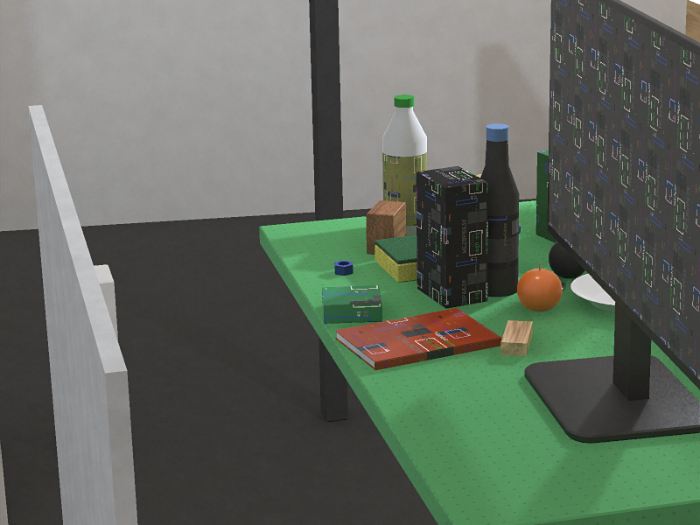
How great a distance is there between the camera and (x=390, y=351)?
212.2cm

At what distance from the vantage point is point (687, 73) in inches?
65.94

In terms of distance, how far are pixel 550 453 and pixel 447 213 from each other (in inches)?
19.05

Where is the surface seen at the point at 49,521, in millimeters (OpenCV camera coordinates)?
(-660, 568, 3769)

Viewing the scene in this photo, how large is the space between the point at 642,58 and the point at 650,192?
141mm

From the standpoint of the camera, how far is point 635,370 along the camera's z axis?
1955 millimetres

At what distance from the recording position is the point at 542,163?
2.537 m

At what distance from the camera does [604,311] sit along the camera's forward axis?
226.9 cm

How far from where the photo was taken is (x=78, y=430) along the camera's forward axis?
6.739 ft

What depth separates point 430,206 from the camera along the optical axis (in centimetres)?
228.7

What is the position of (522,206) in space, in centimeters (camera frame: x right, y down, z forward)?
(27.4, -8.8, 272.4)

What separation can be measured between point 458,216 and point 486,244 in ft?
0.202

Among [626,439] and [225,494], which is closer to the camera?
[626,439]

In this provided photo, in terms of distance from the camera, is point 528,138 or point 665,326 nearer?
point 665,326

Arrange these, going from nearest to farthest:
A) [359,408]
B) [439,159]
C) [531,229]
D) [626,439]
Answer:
1. [626,439]
2. [531,229]
3. [359,408]
4. [439,159]

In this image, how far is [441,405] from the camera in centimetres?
198.9

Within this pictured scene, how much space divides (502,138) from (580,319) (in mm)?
261
